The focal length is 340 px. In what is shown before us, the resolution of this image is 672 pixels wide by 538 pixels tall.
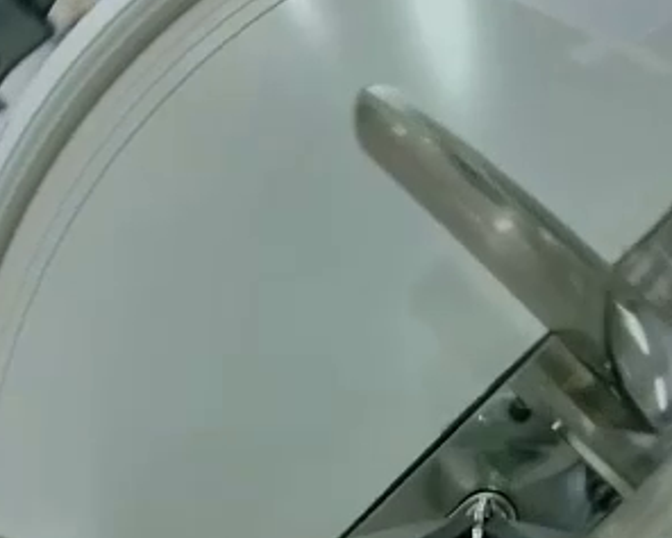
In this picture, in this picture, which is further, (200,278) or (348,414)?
(200,278)

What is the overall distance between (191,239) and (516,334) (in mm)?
219

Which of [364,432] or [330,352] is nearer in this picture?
[364,432]

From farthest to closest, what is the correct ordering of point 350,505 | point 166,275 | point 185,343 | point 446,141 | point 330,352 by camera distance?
1. point 166,275
2. point 185,343
3. point 330,352
4. point 350,505
5. point 446,141

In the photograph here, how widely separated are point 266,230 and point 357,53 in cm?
15.1

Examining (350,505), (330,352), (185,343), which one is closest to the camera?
(350,505)

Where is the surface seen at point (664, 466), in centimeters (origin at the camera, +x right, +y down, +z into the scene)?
(11.0, 6.7, 6.8)

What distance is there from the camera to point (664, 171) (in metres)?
0.117

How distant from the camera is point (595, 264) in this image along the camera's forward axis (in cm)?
6.1

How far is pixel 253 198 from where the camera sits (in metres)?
0.235

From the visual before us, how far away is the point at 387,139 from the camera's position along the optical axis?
4.20 inches

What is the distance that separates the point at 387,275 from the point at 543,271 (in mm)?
99

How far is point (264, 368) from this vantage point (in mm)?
181

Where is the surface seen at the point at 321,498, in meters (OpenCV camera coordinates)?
(-0.014, 0.101, 0.140)

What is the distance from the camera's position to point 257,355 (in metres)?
0.186

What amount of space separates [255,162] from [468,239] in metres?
0.195

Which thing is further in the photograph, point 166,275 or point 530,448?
point 166,275

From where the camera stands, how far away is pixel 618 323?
0.055 meters

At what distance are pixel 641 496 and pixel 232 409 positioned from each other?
196 millimetres

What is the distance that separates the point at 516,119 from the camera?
0.548ft

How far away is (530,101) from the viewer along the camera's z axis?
0.553 feet

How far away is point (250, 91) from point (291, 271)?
0.613 feet

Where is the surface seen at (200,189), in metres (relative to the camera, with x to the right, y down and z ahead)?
(-0.100, -0.059, 0.272)
